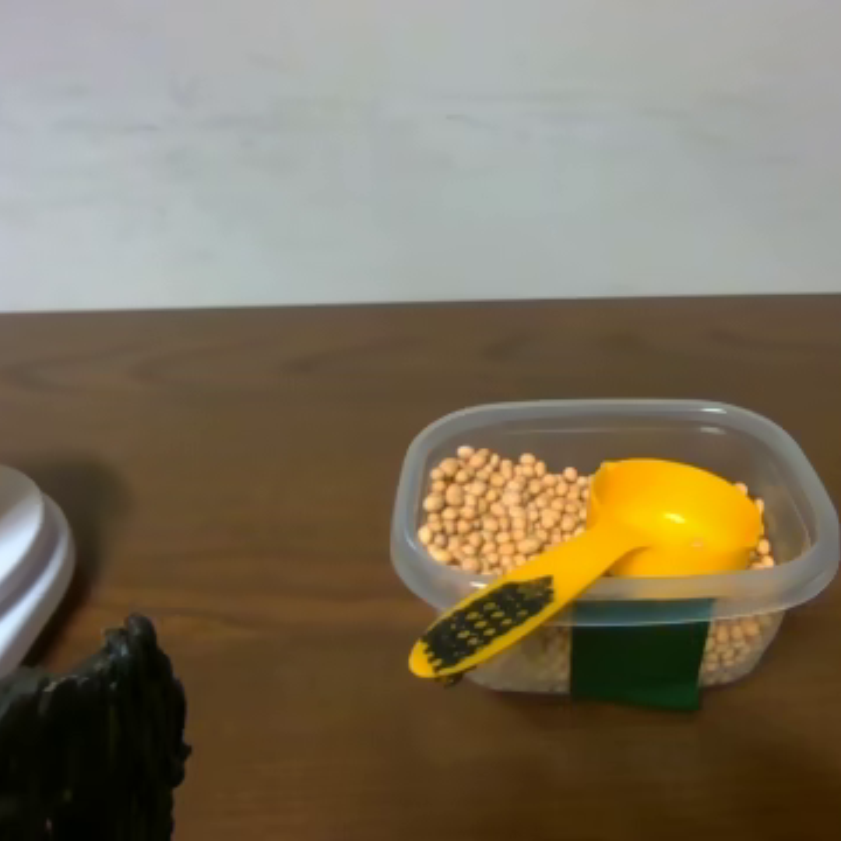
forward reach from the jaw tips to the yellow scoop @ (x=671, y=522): 161 millimetres
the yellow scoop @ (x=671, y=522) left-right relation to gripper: Right
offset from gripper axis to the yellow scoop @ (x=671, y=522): Right 49 millimetres, down 76 millimetres
